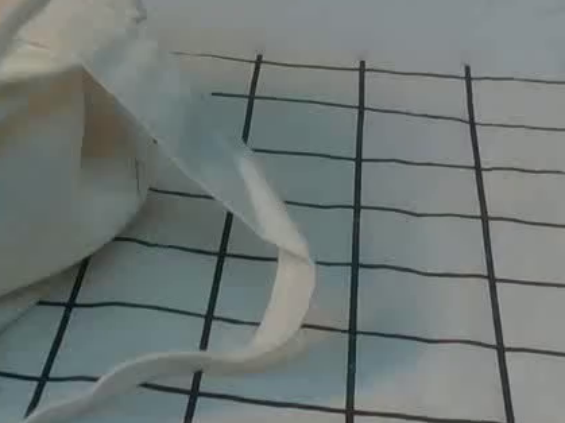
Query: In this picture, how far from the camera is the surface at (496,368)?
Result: 41.1 centimetres or so.
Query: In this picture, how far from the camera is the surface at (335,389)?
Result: 39.0 centimetres or so.
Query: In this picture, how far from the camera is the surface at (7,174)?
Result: 36.3 centimetres or so.
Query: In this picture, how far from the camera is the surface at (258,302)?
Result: 42.7 centimetres or so.
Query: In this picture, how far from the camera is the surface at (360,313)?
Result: 42.7 centimetres or so.
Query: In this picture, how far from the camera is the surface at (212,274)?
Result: 43.8 centimetres or so.
